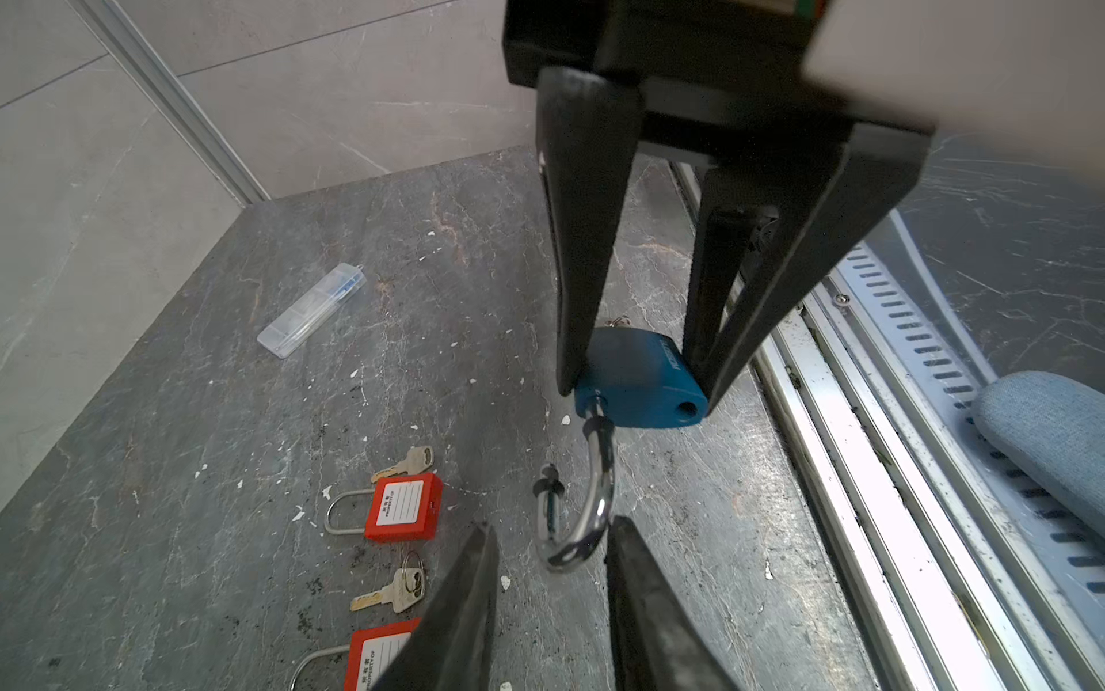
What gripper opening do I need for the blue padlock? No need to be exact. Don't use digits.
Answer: Three centimetres.
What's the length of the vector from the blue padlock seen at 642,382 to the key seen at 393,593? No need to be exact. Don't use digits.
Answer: Twenty-five centimetres.
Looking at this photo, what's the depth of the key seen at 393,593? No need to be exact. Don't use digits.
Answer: Twenty-six centimetres.
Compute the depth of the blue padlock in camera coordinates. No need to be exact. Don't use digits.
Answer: Eleven centimetres.
